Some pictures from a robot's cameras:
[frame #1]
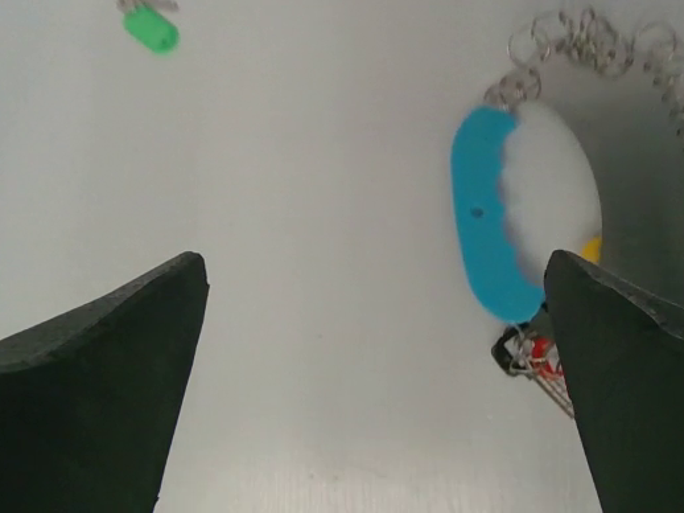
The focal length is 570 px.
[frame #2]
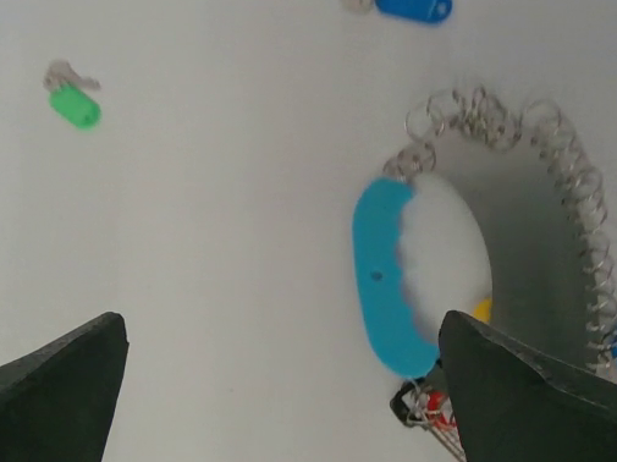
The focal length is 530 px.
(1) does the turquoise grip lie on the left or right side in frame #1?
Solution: Right
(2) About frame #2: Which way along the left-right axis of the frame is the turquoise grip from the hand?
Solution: Right
